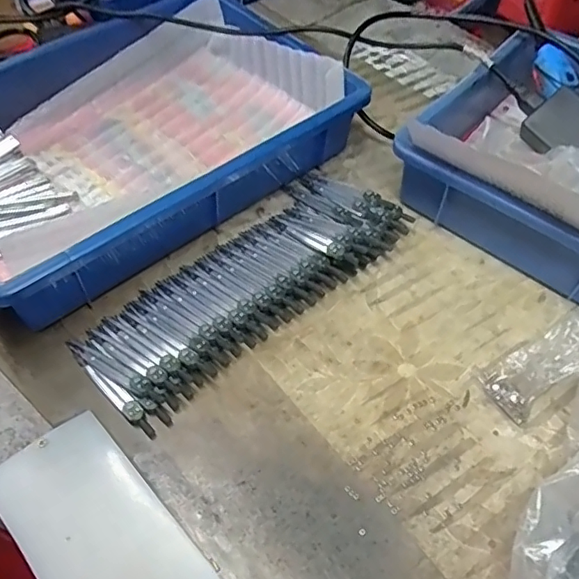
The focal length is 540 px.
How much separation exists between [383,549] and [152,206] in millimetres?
330

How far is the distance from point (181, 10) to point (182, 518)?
57.5 cm

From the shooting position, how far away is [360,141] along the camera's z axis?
2.132 feet

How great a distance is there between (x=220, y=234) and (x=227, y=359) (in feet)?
0.501

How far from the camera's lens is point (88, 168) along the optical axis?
1.934 ft

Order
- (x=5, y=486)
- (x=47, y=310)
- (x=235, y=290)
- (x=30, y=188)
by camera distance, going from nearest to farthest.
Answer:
(x=5, y=486)
(x=47, y=310)
(x=235, y=290)
(x=30, y=188)

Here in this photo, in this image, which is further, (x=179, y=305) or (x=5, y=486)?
(x=179, y=305)

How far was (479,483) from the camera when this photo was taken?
0.408m

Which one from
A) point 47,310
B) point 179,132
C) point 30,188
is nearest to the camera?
point 47,310

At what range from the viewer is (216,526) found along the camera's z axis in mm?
376

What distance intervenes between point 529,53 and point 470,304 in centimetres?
32.2

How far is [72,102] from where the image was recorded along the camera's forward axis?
0.633 m

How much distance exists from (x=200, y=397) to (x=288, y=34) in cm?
43.2

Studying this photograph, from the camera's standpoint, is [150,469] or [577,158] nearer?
[150,469]

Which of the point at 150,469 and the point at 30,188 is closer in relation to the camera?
the point at 150,469

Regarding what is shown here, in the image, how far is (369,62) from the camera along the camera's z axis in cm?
74.9

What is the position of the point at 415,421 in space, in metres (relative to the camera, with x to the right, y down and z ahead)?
(0.106, 0.111, 0.440)

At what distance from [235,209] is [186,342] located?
168 millimetres

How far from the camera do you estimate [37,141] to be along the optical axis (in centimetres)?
61.1

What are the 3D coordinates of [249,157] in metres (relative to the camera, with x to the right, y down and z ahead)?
(-0.037, -0.119, 0.513)

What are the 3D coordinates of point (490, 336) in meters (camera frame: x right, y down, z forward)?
(0.186, 0.044, 0.495)

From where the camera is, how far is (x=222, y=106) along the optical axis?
670 mm

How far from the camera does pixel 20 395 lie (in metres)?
0.432
